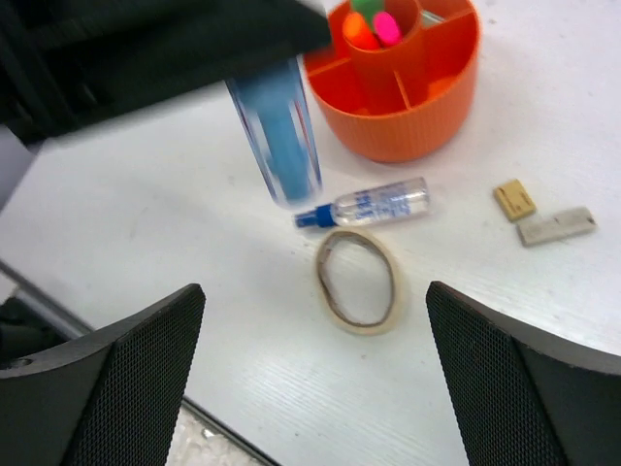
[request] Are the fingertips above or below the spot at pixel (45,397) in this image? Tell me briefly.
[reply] The fingertips appear above the spot at pixel (45,397) in the image.
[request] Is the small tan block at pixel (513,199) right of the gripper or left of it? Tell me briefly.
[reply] right
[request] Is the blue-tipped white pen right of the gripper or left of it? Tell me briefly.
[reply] right
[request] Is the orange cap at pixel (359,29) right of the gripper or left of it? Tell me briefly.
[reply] right
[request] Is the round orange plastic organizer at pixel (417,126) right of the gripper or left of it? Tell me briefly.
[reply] right
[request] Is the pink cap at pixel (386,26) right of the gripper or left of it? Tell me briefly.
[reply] right
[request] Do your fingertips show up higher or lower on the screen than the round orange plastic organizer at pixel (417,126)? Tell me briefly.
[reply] The fingertips are lower in the frame.
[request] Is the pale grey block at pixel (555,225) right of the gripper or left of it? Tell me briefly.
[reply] right
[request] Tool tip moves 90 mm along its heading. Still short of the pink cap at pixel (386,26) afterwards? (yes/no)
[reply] yes
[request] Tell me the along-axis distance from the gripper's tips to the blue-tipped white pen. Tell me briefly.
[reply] Around 171 mm forward.
